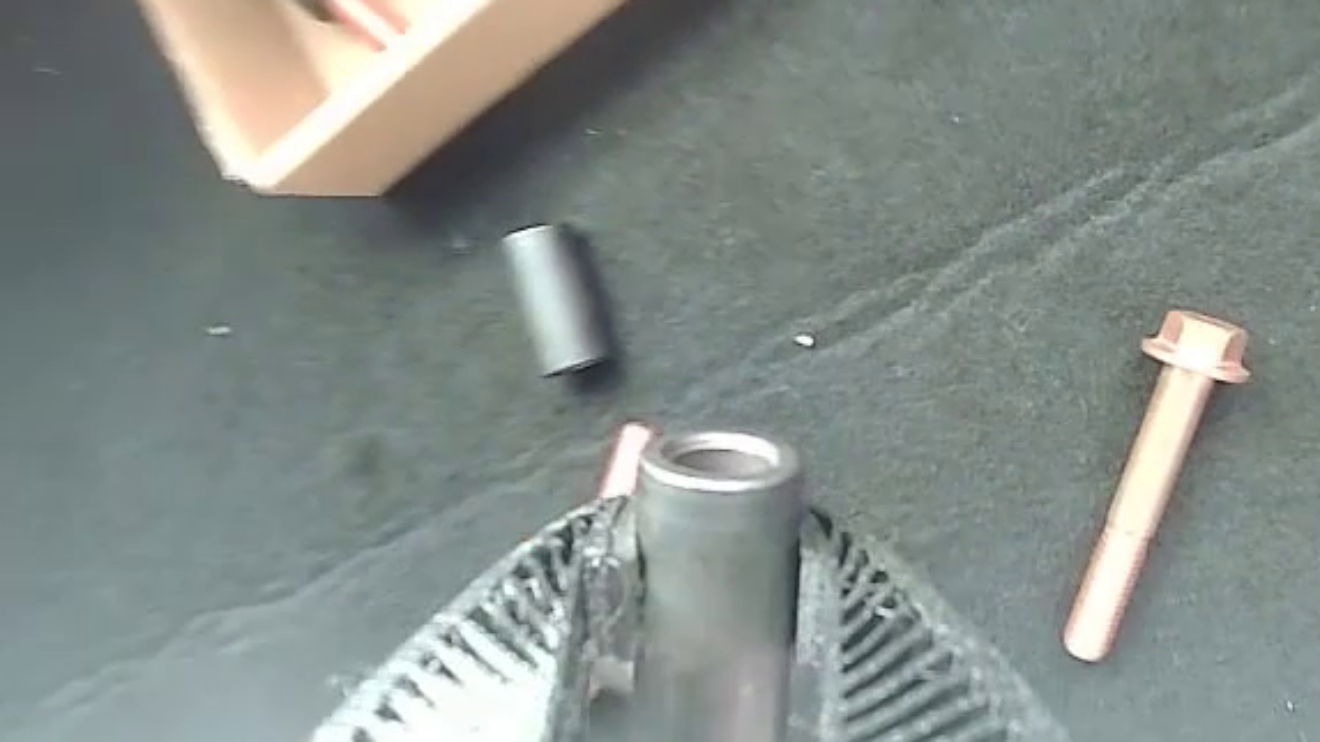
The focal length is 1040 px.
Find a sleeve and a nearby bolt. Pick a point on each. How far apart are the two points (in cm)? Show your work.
Sleeve: at (719, 627), depth ≈ 11.9 cm
Nearby bolt: at (1152, 480), depth ≈ 21.4 cm
Difference across the image ≈ 8.8 cm
Depth difference = 21.4 - 11.9 = 9.5 cm
Straight-line distance = √(difference across the image² + depth difference²) = √(8.8² + 9.5²) = 12.9 cm
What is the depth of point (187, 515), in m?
0.323
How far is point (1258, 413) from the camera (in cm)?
21.6
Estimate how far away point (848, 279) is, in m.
0.242
